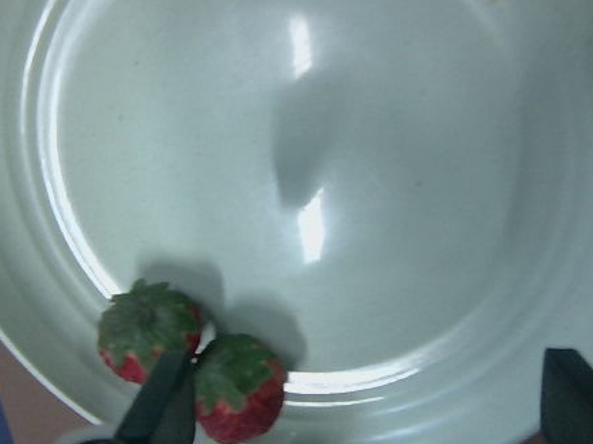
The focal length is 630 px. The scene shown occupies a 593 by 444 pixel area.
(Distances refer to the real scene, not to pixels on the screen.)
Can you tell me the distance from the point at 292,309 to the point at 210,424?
4.4cm

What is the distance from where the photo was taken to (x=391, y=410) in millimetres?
203

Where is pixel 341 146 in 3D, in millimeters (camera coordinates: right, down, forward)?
(12, -21, 174)

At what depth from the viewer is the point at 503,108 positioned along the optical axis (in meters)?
0.157

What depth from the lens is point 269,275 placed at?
198 millimetres

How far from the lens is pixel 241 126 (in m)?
0.177

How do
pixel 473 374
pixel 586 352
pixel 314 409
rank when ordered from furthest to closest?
pixel 314 409, pixel 473 374, pixel 586 352

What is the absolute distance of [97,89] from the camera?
0.180 metres

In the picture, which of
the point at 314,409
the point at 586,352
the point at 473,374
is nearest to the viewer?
the point at 586,352

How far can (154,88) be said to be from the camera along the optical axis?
0.177 m

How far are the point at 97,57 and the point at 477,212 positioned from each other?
0.370ft

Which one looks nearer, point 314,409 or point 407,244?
point 407,244

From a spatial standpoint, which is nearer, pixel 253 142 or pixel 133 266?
pixel 253 142

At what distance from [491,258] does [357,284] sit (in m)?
0.041

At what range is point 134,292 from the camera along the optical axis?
19.9cm

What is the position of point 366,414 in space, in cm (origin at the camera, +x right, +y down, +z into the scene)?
(2.3, 6.3, 20.7)

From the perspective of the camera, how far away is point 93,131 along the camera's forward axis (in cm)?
18.7

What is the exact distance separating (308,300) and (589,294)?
3.21 inches

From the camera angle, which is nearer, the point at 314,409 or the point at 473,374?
the point at 473,374

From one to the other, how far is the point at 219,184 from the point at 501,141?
0.264ft

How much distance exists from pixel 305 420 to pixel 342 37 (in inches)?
4.98

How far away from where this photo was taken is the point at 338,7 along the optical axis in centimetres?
15.6

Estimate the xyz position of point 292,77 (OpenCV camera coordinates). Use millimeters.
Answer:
(-1, -38, 168)
